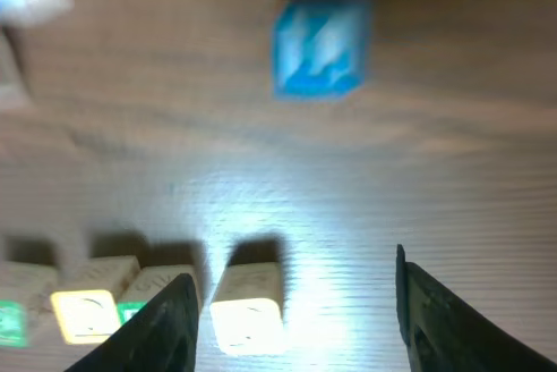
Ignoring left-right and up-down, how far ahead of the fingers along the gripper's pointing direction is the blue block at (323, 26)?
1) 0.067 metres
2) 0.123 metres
1
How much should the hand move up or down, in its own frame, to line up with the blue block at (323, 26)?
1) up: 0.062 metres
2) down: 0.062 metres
1
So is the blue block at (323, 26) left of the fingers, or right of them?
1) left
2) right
2
